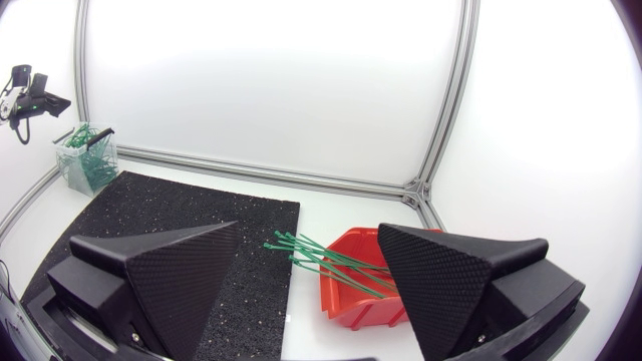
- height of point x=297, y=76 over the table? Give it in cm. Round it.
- 31 centimetres
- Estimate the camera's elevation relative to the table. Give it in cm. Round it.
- 39 centimetres
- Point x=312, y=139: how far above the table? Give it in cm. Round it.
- 14 centimetres
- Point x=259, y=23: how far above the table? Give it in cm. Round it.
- 44 centimetres
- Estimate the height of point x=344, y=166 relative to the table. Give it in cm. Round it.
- 7 centimetres
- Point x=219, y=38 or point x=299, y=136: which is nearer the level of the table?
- point x=299, y=136
